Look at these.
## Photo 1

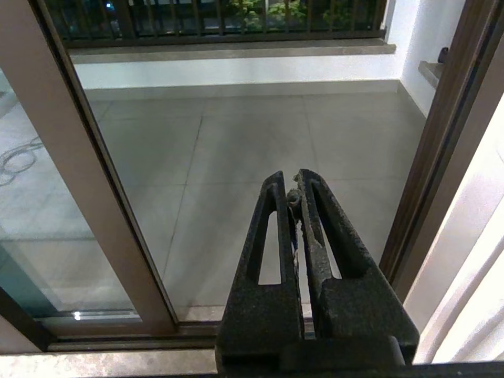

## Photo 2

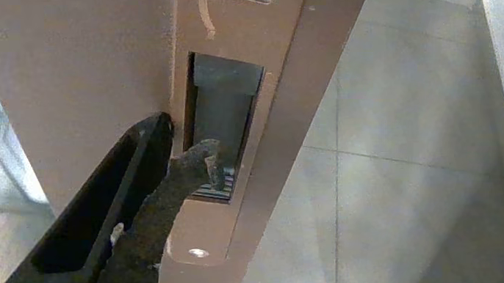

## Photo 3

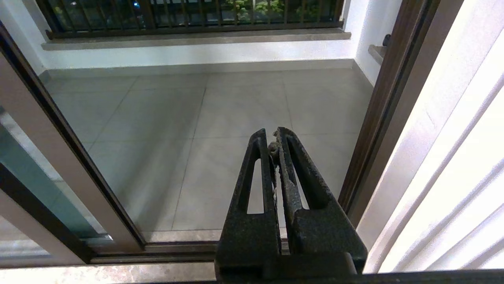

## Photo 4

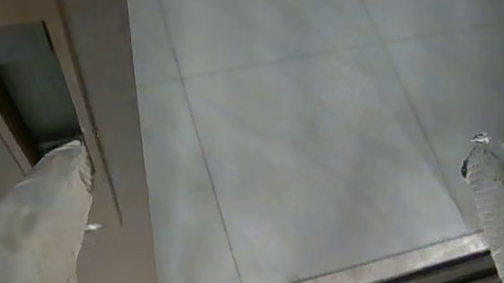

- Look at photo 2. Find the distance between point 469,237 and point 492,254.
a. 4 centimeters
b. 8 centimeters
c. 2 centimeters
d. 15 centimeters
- b. 8 centimeters
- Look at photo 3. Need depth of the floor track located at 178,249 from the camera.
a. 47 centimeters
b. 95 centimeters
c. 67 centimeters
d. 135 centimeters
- b. 95 centimeters
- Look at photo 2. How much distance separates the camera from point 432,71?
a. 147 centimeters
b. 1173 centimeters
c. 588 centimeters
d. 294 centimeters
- a. 147 centimeters
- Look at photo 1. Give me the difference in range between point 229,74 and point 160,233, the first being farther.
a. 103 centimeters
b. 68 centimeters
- b. 68 centimeters
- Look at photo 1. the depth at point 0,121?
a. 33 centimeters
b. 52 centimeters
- b. 52 centimeters
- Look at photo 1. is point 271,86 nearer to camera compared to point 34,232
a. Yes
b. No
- b. No
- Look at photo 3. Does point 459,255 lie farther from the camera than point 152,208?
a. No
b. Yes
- a. No
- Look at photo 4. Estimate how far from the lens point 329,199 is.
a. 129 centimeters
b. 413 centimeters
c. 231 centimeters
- a. 129 centimeters
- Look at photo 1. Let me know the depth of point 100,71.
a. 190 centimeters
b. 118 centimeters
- a. 190 centimeters
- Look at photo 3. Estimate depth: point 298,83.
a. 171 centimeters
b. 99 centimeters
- a. 171 centimeters
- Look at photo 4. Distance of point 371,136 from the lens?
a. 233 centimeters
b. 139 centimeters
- b. 139 centimeters
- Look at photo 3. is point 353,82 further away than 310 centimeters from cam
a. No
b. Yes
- a. No
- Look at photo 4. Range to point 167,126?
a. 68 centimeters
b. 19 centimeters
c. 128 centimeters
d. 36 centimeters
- c. 128 centimeters
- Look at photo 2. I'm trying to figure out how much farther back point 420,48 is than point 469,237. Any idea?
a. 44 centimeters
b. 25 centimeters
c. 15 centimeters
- b. 25 centimeters
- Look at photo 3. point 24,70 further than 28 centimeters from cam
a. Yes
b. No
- a. Yes
